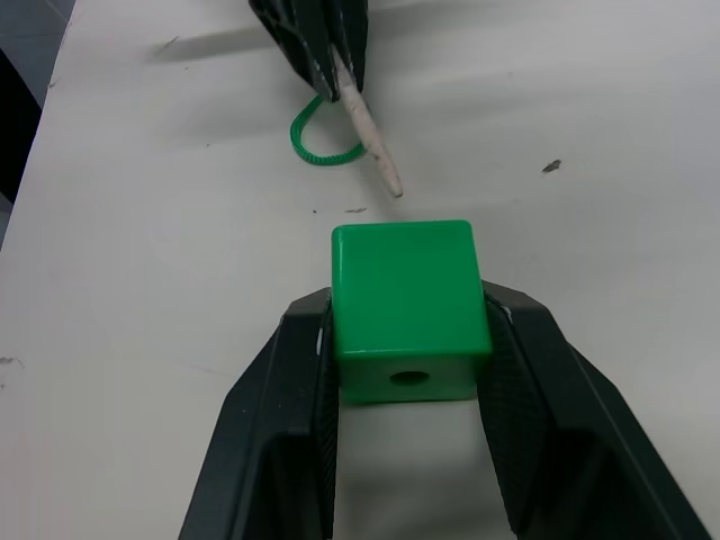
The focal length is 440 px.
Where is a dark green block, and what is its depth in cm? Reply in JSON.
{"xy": [407, 297], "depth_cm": 7.9}
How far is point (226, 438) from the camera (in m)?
0.06
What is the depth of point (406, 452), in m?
0.09
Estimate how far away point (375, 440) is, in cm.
8.9
